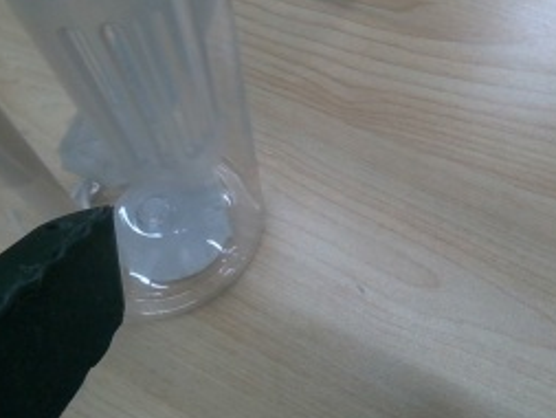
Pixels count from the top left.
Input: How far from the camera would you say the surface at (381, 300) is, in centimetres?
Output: 15.0 centimeters
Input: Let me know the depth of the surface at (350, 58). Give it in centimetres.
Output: 20.6 centimeters
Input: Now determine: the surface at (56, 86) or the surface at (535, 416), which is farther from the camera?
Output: the surface at (56, 86)
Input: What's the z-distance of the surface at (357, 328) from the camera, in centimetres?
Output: 14.6 centimeters
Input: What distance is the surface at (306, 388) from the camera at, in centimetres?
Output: 13.9 centimeters
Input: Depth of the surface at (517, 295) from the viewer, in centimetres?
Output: 14.7 centimeters
